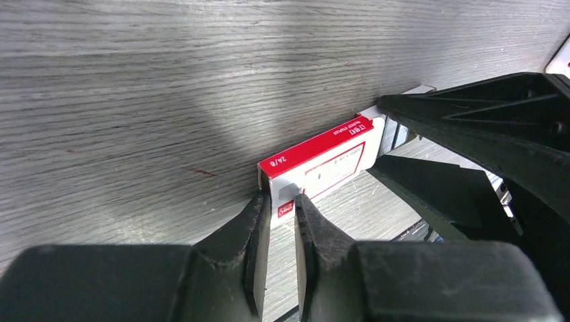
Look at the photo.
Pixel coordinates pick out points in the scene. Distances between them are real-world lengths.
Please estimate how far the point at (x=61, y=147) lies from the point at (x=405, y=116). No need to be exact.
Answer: approx. 0.15 metres
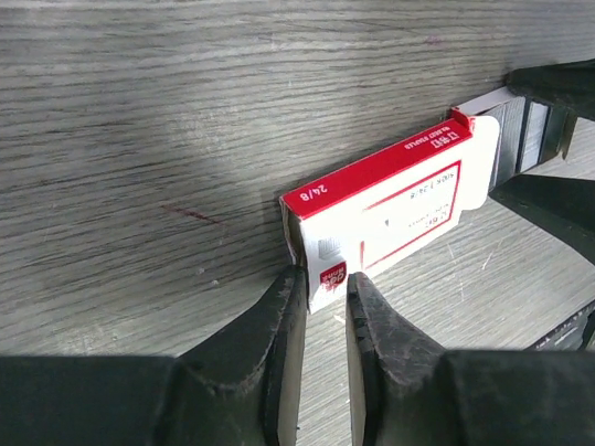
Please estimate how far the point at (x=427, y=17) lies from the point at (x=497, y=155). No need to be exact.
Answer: approx. 0.06 metres
